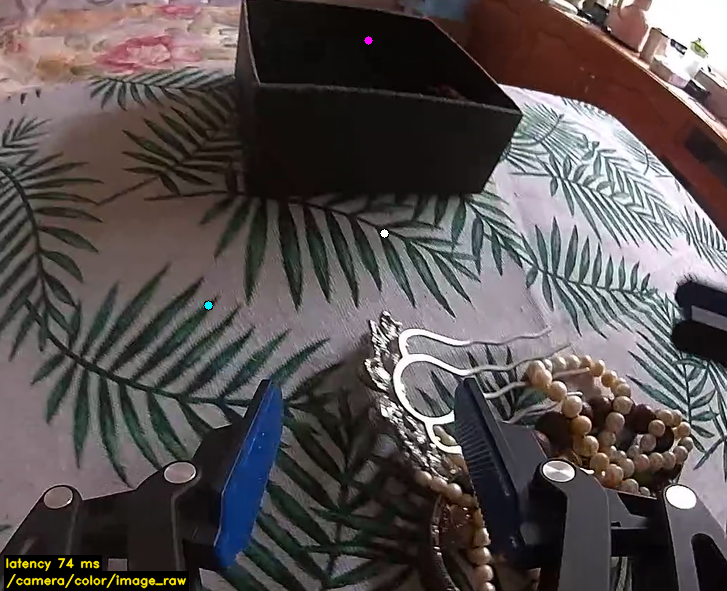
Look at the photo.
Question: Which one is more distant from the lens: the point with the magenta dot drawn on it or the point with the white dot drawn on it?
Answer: The point with the magenta dot drawn on it, it's more distant.

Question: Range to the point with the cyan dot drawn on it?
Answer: Looks like 15.0 centimeters.

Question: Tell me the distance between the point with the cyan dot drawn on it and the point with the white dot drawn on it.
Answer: ~8.5 centimeters

